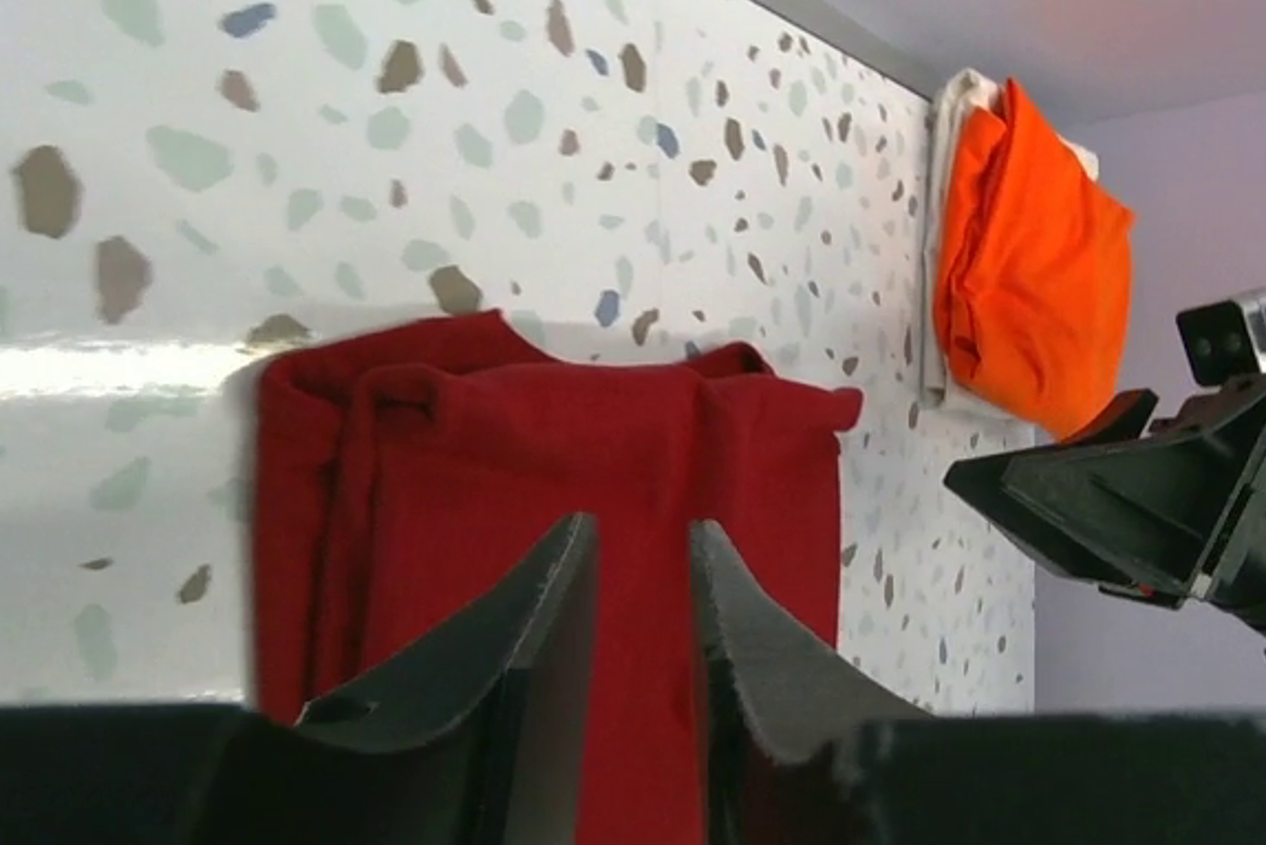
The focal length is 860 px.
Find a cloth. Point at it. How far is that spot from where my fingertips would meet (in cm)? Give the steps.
Where the fingertips would meet: pixel (639, 533), depth: about 14.8 cm
Cloth: pixel (1037, 263), depth: about 57.2 cm
Ahead = object depth - fingertip depth = 57.2 - 14.8 = 42.4 cm
Right of the fingertips: about 24.3 cm
Down from the fingertips: about -10.9 cm
Straight-line distance = sqrt(ahead^2 + right^2 + down^2) = sqrt(42.4^2 + 24.3^2 + (-10.9)^2) = 50.1 cm
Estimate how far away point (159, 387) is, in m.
0.21
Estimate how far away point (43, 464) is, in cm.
19.1
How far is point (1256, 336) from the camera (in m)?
0.39
